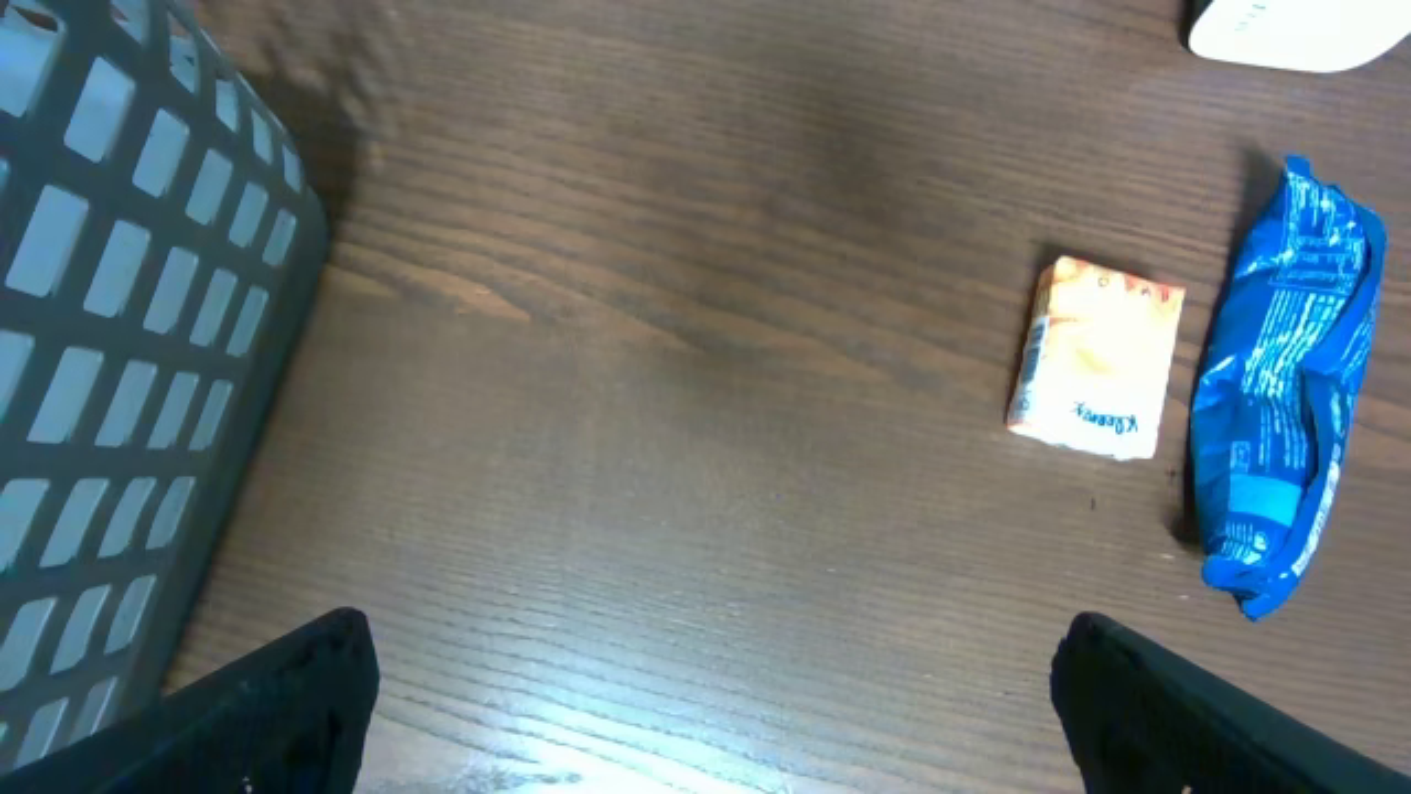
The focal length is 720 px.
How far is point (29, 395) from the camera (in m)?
0.180
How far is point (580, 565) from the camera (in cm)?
30.9
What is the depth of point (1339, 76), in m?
0.343
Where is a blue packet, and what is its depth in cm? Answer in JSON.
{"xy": [1295, 320], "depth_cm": 30.0}
